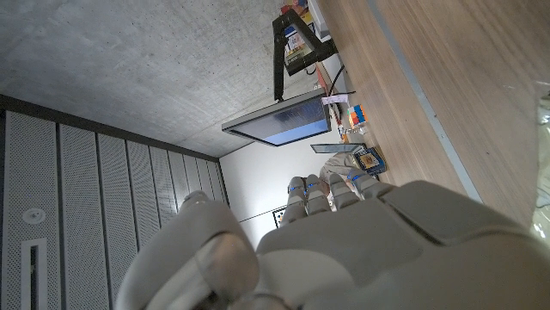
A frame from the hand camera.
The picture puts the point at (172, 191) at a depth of one hundred seventy-nine centimetres.
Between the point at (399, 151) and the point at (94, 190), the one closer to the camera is the point at (399, 151).
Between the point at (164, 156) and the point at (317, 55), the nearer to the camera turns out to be the point at (317, 55).
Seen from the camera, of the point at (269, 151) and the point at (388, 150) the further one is the point at (269, 151).
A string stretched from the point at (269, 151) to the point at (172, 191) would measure one hundred twenty-one centimetres.
